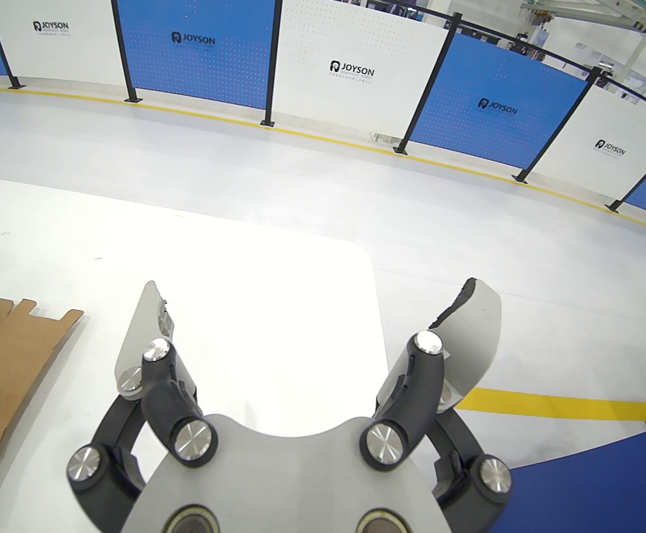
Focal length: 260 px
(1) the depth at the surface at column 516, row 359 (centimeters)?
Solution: Approximately 126.4 centimeters.
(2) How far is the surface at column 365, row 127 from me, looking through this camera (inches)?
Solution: Roughly 102.9 inches.
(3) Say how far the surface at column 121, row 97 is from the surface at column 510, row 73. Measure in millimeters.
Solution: I get 3594 millimeters.
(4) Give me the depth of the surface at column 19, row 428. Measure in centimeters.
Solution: Depth: 20.7 centimeters.
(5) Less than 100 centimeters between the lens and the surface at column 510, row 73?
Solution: no
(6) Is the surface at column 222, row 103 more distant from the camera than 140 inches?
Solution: no
